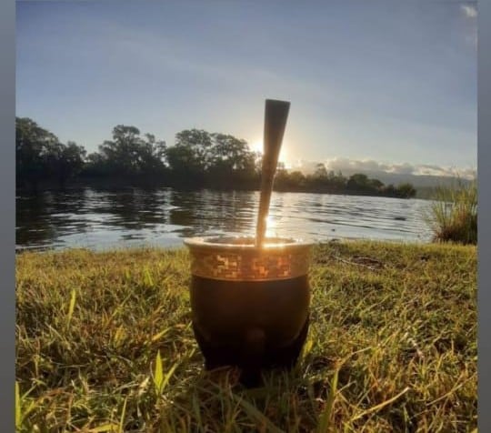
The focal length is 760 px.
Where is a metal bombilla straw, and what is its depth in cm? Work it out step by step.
Pixel: (270, 159)
Edges: (257, 246), (277, 101)
Apparent size = √((277 − 257)² + (246 − 101)²) = 146 px
Physical size ≈ 10.2 cm
Depth = focal length × physical size ÷ apparent size = 760 × 10.2 ÷ 146 = 53.1 cm
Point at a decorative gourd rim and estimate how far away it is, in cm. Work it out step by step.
Pixel: (245, 243)
Edges: (184, 242), (313, 244)
Apparent size = √((313 − 184)² + (244 − 242)²) = 129 px
Physical size ≈ 9.5 cm
Depth = focal length × physical size ÷ apparent size = 760 × 9.5 ÷ 129 = 56.0 cm
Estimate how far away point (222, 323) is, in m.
0.53
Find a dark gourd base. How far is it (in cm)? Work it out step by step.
Pixel: (250, 323)
Edges: (193, 322), (307, 324)
Apparent size = √((307 − 193)² + (324 − 322)²) = 114 px
Physical size ≈ 7.9 cm
Depth = focal length × physical size ÷ apparent size = 760 × 7.9 ÷ 114 = 52.7 cm
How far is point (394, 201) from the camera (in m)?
0.68
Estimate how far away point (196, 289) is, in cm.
54.1
